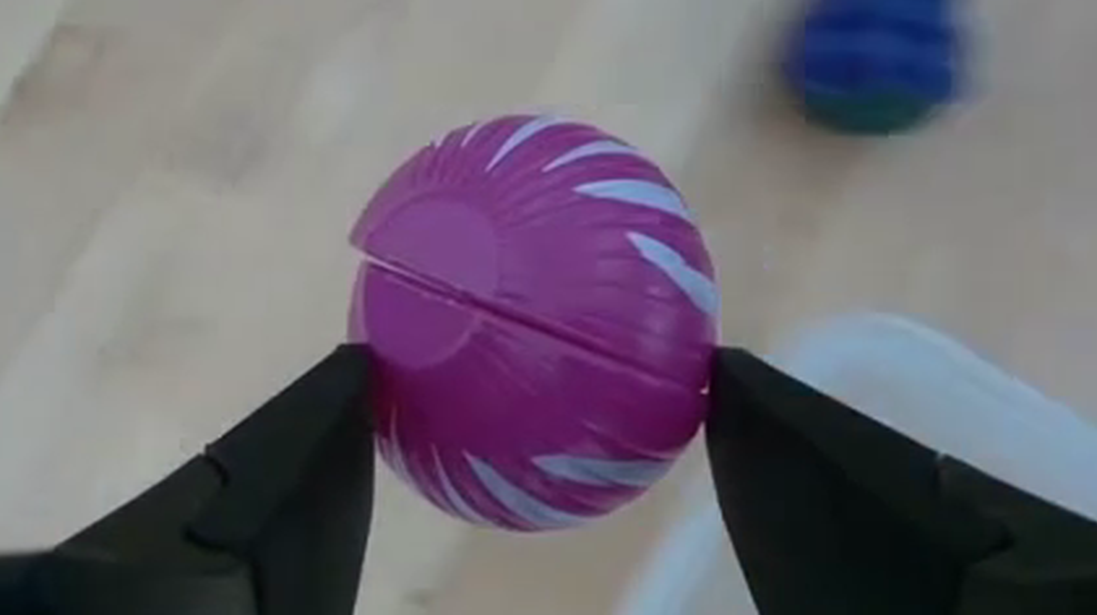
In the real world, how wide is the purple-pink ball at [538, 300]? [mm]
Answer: about 43 millimetres
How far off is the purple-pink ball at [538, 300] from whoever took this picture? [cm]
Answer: about 9.7 centimetres
